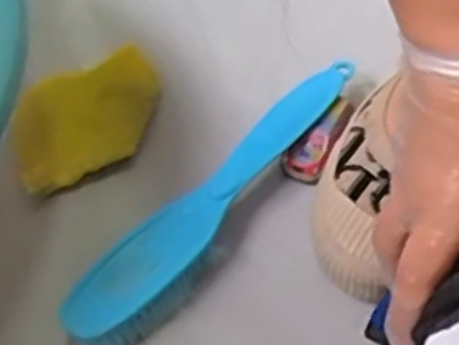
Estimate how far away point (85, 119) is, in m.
0.52
